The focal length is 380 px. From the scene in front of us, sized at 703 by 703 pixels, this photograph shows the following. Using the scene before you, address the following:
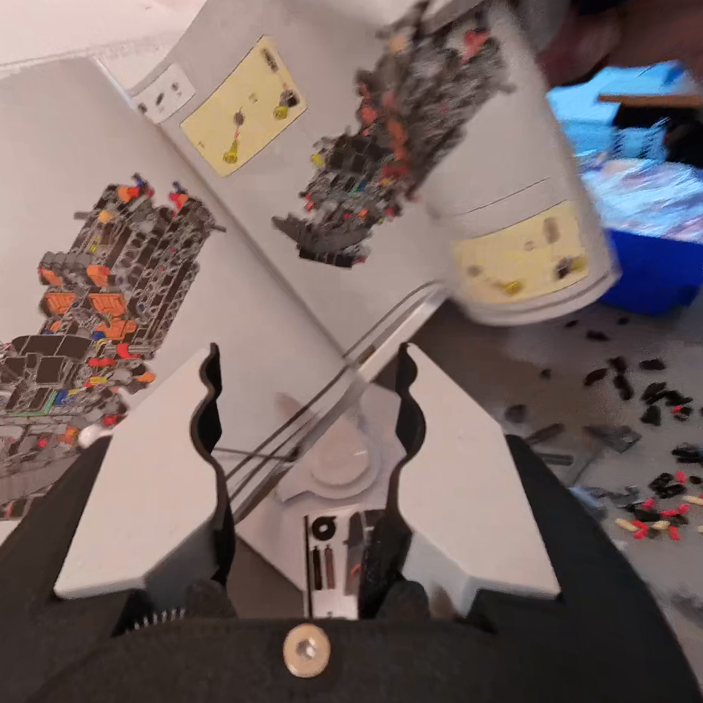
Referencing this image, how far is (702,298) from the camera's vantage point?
0.560m

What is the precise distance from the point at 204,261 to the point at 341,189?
0.098 m

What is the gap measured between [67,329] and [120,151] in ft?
0.275

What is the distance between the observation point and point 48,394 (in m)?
0.149

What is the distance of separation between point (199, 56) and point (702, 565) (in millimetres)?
478

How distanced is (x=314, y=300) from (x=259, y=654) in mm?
201

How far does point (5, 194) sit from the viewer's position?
15.0 centimetres

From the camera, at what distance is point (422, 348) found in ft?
1.698

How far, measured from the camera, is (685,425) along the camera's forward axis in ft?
1.345

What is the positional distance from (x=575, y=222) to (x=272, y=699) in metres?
0.204

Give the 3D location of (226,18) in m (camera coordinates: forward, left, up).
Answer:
(0.192, 0.062, 0.158)

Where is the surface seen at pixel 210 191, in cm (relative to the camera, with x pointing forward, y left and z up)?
(21.8, 8.1, 9.0)

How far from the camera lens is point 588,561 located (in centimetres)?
6.5

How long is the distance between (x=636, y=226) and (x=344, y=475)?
45.2cm

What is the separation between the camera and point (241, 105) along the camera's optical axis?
0.208m

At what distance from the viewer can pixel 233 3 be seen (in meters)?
0.188

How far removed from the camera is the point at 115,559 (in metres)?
0.057

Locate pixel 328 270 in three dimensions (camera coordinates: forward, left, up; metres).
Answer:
(0.248, 0.016, 0.050)
